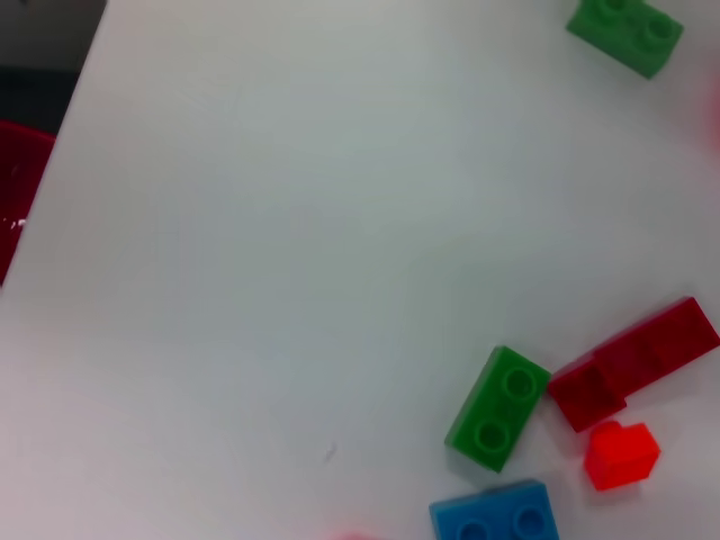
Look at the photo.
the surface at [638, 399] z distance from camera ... 20.0 centimeters
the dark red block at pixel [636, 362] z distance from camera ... 19.5 centimeters
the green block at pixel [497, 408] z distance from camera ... 18.7 centimeters
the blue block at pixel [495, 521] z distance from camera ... 18.2 centimeters
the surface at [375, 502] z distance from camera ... 18.9 centimeters
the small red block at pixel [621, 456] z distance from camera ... 18.3 centimeters
